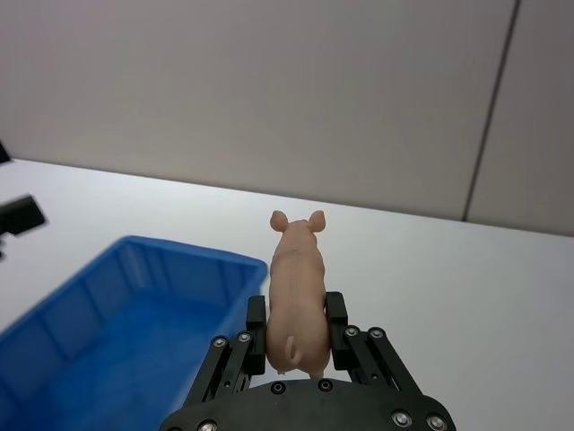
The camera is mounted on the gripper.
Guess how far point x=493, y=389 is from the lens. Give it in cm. That's 29.3 cm.
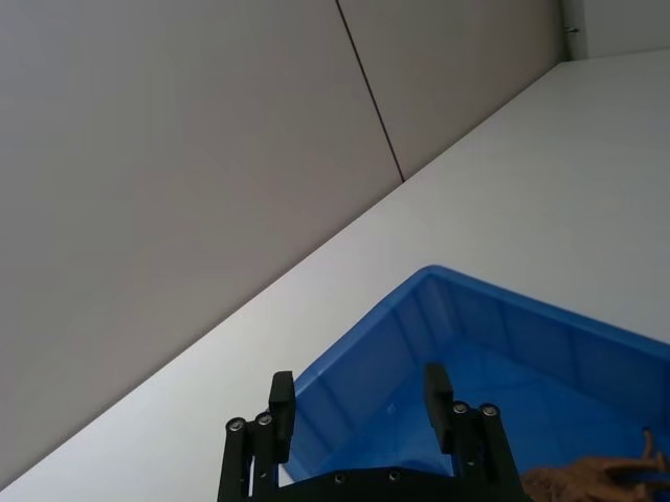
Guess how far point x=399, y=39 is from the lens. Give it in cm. That's 55.1 cm.
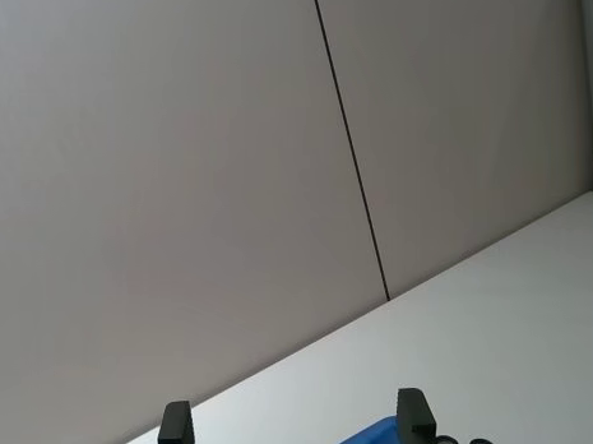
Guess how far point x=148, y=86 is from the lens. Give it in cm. That's 47.5 cm.
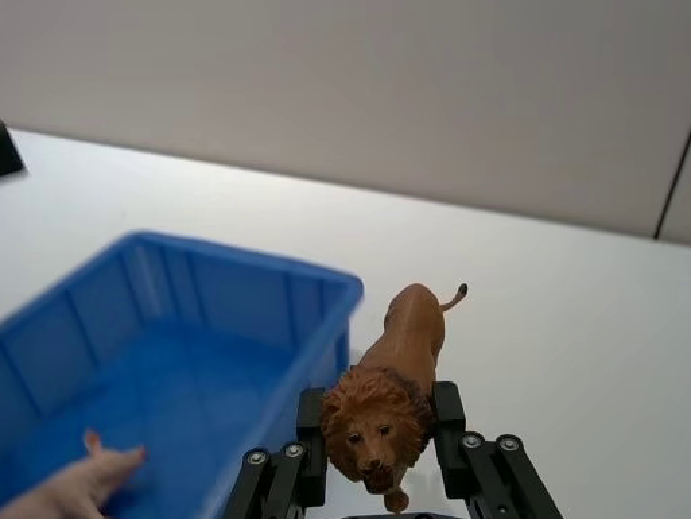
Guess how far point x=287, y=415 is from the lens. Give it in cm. That's 25.6 cm.
